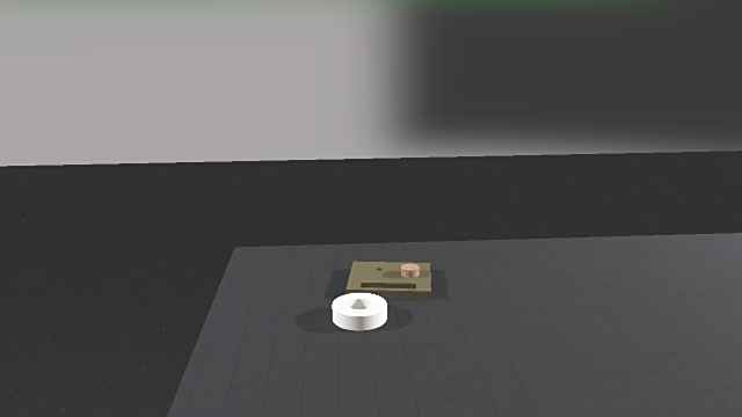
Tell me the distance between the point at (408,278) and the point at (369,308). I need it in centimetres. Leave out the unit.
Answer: 12.1
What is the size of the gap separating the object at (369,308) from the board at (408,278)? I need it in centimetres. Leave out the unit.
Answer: 2.5
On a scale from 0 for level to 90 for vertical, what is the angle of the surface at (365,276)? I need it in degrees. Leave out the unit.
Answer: 0
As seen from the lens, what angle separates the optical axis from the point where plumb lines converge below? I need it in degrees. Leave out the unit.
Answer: 73
